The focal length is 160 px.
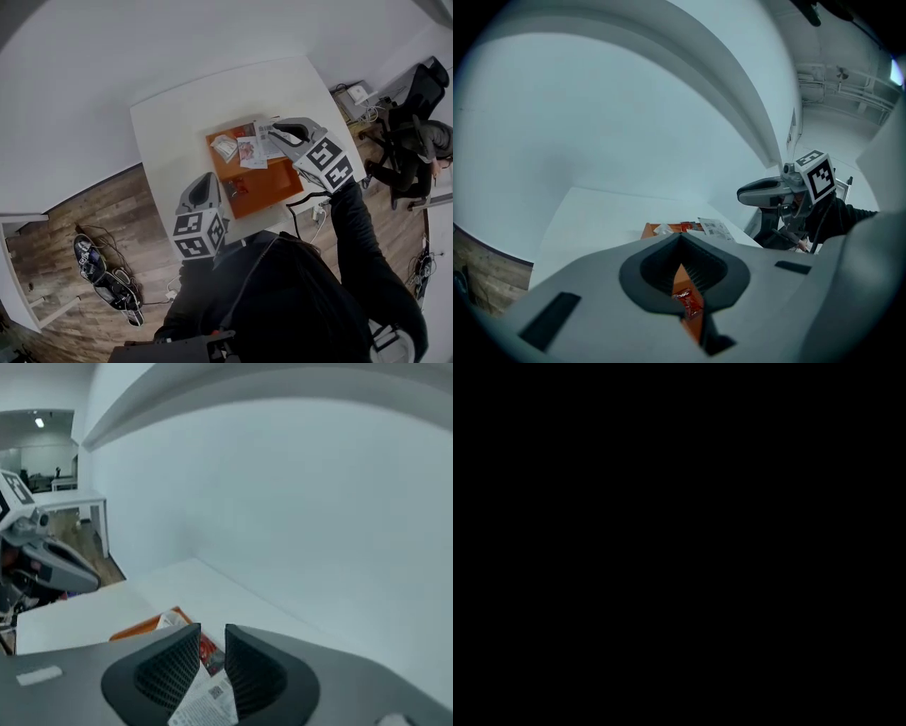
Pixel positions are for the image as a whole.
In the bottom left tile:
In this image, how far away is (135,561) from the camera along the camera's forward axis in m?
1.126

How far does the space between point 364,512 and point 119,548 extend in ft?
5.671

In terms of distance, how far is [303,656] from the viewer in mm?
63

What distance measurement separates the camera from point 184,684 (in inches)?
3.25

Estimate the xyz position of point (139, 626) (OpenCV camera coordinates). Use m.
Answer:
(-0.143, 0.136, 0.227)

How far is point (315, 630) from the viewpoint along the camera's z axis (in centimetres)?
38.4

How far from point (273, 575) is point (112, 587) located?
468 millimetres

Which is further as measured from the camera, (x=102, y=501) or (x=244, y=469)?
(x=102, y=501)

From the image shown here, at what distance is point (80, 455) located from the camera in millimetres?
2085

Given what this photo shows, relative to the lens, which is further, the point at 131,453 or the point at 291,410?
the point at 131,453

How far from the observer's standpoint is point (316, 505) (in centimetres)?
35.5

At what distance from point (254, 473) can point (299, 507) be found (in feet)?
0.523

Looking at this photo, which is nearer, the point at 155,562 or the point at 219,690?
the point at 219,690

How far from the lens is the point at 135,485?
0.925m

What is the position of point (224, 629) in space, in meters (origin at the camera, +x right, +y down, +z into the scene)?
(-0.005, 0.202, 0.354)

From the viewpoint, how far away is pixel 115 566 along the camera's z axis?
167.4cm

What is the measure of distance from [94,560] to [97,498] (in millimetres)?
794
